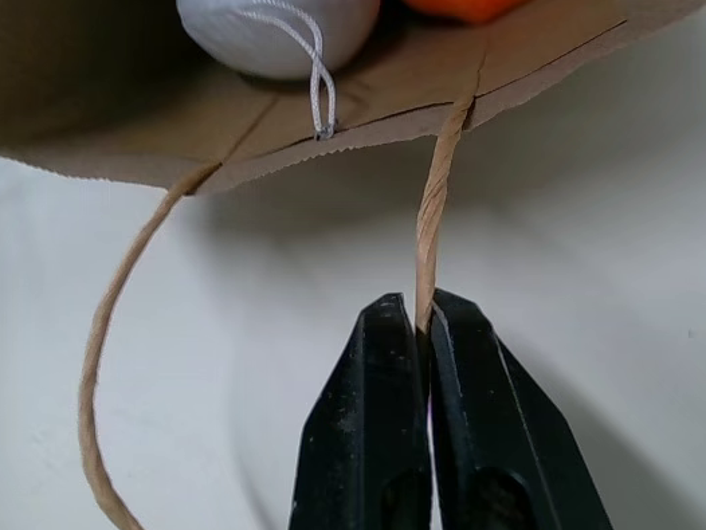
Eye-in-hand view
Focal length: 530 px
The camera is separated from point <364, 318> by 8.2 centimetres.
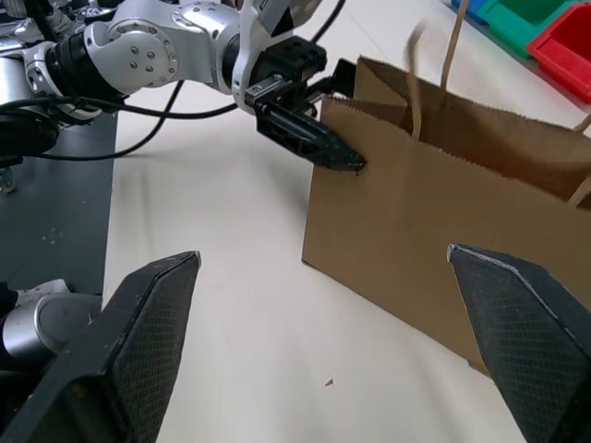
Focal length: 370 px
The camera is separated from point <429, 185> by 19.5 centimetres.
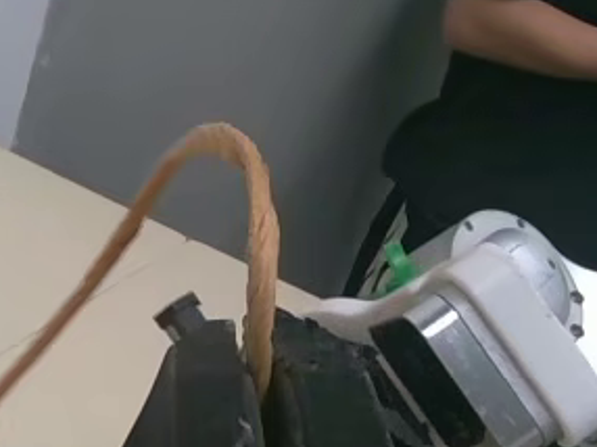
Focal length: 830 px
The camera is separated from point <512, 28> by 96.7 centimetres.
